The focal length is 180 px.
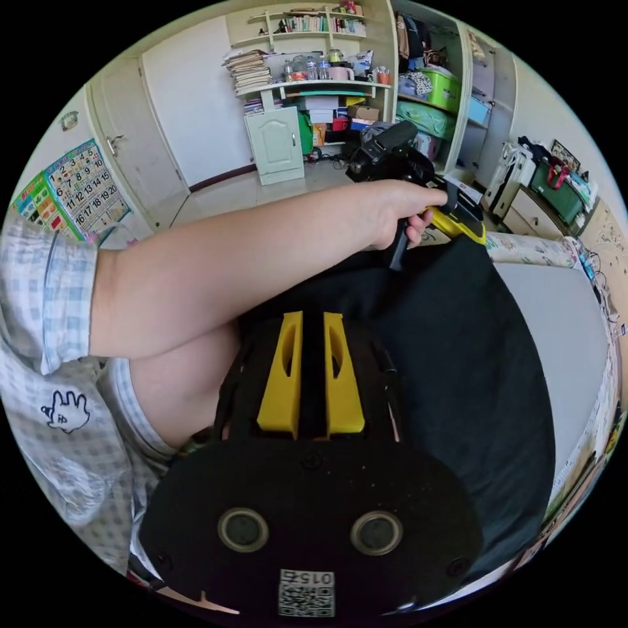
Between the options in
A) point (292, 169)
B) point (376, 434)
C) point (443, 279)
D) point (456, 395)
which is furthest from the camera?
point (292, 169)

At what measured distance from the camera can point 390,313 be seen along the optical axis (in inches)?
8.11

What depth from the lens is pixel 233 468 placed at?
41mm

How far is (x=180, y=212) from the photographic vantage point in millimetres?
1599

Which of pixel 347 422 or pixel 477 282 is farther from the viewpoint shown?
pixel 477 282

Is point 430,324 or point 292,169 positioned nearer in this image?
point 430,324

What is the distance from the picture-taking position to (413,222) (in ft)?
0.629

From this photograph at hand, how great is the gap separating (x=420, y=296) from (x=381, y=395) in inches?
7.26

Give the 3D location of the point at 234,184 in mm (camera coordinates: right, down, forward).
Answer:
(-936, -1568, 1689)

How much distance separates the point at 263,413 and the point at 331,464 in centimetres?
3.1

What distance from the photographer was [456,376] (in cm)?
16.7

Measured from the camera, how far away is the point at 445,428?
0.147 meters

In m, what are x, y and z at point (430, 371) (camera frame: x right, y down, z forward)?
(0.124, 0.055, 0.173)

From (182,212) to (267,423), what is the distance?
8.249 ft

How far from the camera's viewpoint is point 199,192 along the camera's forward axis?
1768 mm

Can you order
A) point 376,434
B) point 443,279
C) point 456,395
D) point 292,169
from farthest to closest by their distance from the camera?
point 292,169 > point 443,279 > point 456,395 > point 376,434

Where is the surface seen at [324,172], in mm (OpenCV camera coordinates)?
(101, -1567, 1598)

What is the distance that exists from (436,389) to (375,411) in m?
0.152

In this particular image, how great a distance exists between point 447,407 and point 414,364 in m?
0.063

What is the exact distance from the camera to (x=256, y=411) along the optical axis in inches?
2.49

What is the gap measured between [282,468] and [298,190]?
1.884 metres

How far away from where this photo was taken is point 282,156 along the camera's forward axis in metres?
1.314

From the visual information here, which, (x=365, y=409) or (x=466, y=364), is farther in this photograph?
(x=466, y=364)
